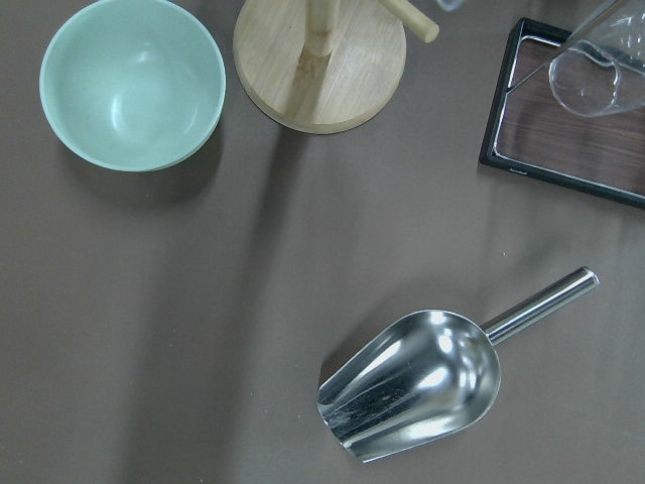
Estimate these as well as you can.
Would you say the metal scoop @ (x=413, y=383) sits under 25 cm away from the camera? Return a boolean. false
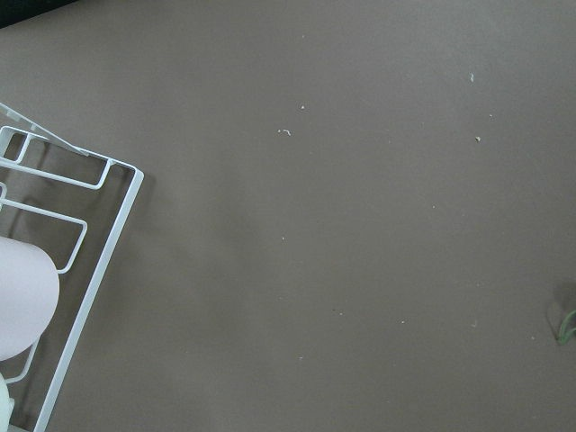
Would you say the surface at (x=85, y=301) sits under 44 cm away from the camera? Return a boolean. true
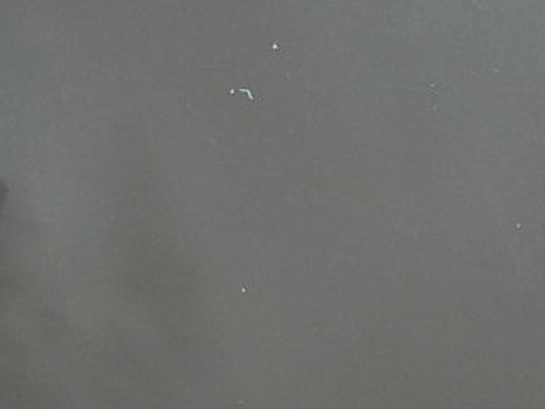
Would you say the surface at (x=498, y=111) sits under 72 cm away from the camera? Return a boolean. true
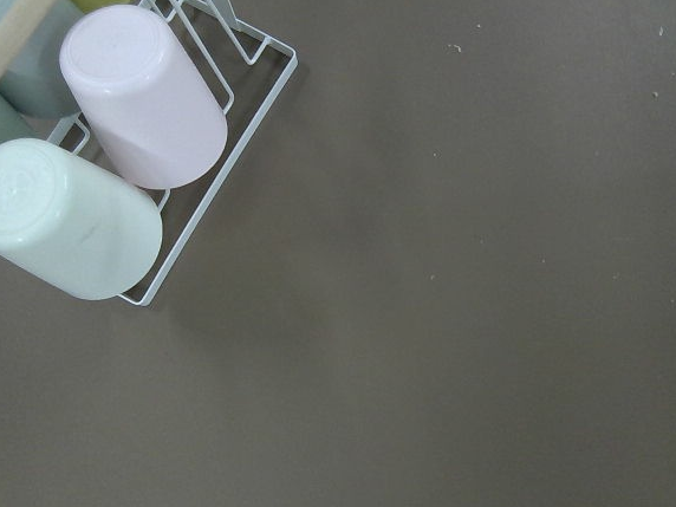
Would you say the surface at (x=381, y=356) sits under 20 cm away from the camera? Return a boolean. false
